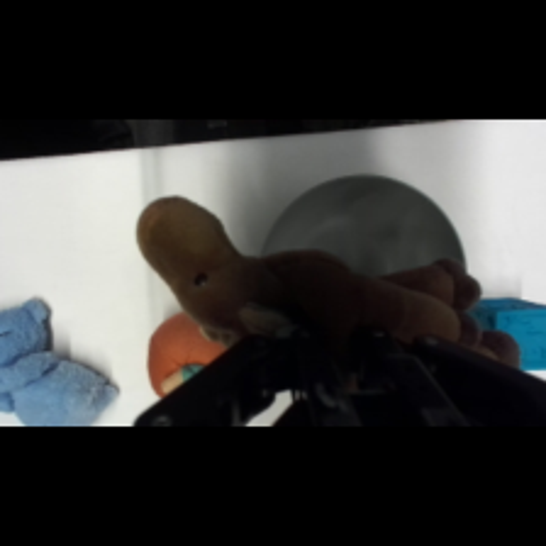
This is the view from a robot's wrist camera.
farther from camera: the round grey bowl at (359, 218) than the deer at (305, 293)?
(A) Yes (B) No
(A) Yes
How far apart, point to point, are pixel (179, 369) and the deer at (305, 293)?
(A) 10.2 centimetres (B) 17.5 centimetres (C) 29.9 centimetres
(B) 17.5 centimetres
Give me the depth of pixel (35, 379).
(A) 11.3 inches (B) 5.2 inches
(A) 11.3 inches
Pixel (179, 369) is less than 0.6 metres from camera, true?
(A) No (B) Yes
(B) Yes
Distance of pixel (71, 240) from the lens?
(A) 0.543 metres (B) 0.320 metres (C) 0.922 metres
(B) 0.320 metres
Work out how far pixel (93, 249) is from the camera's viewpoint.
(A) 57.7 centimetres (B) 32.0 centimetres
(B) 32.0 centimetres
